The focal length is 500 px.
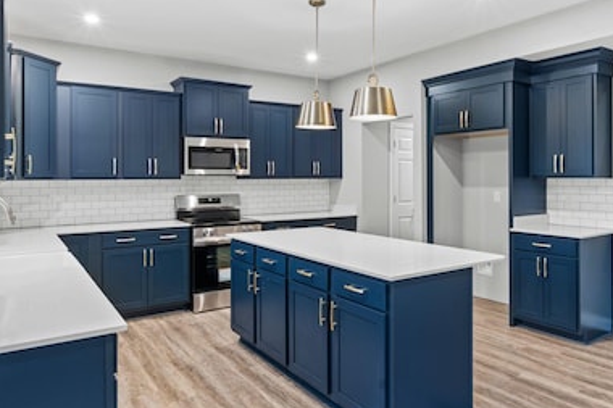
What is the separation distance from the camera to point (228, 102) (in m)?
5.71

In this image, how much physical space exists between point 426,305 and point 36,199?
13.8 ft

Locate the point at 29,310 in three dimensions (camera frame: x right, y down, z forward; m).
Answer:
(-1.03, 0.39, 1.96)

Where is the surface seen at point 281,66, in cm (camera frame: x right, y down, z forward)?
(-30, -171, 617)

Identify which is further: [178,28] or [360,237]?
[178,28]

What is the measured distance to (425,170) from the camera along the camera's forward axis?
5.39 m

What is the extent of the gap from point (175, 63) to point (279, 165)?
1707mm

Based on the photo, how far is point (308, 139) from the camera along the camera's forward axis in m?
6.49

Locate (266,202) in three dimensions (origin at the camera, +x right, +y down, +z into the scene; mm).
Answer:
(-497, -33, 6514)

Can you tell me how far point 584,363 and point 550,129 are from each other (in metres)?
1.99

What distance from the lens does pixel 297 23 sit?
4454 millimetres

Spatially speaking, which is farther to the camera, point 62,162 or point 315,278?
point 62,162

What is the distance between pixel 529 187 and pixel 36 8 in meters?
4.57

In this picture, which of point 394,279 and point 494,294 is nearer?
point 394,279

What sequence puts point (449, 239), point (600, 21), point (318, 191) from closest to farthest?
point (600, 21), point (449, 239), point (318, 191)

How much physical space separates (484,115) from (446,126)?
0.49 metres

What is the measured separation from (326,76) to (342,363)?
4674mm

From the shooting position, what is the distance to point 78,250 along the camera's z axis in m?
4.80

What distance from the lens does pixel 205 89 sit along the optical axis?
5.56 m

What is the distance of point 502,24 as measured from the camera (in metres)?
4.37

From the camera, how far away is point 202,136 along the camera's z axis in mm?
5591

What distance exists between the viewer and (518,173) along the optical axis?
14.8ft

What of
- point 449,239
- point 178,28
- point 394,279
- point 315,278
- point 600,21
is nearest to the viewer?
point 394,279
